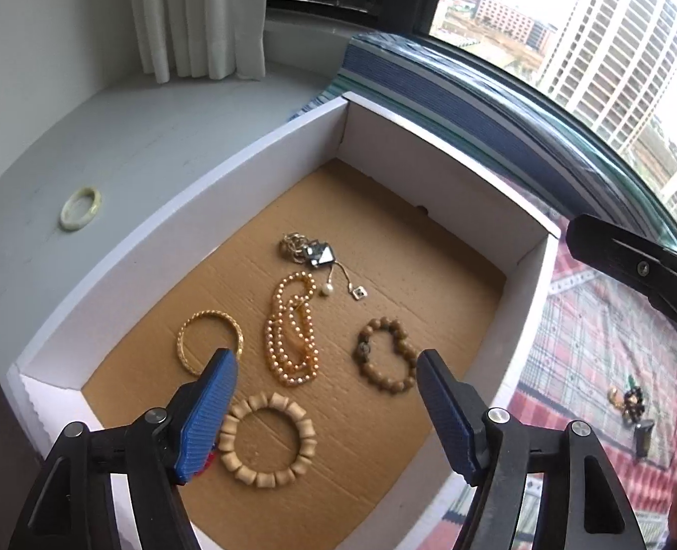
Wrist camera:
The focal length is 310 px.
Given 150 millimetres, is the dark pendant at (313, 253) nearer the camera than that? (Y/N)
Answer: N
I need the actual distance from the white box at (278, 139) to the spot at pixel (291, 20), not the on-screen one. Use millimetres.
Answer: 445 millimetres
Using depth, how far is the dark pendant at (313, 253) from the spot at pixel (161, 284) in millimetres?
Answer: 160 millimetres
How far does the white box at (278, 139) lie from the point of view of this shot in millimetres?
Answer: 278 millimetres
